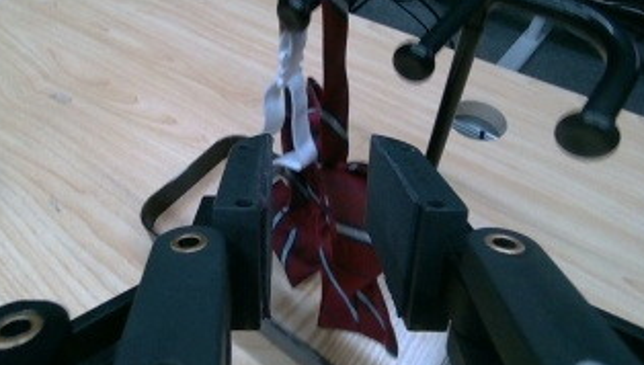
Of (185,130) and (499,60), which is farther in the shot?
(499,60)

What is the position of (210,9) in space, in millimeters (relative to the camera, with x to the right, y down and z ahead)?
(-127, -196, 486)

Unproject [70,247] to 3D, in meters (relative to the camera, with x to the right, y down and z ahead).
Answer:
(-0.171, 0.044, 0.292)

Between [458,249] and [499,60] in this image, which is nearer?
[458,249]

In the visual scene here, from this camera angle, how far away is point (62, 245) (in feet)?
0.960

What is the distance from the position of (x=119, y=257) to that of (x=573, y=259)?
0.297 metres

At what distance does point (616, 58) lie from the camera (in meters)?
0.127

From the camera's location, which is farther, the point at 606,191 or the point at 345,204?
the point at 606,191

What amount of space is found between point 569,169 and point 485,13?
0.246 metres

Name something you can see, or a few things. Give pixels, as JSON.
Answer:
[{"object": "dark red striped bow tie", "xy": [327, 240]}, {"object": "white strap", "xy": [282, 97]}]

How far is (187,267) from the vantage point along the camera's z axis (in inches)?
2.52

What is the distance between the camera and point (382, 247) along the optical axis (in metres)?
0.098

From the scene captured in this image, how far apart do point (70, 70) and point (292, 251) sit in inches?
11.99

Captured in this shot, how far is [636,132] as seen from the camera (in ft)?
1.266

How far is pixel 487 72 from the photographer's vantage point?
0.428 m

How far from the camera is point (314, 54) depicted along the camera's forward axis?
43.8 centimetres

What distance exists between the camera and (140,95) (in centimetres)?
39.0

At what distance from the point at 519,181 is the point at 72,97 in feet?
1.263
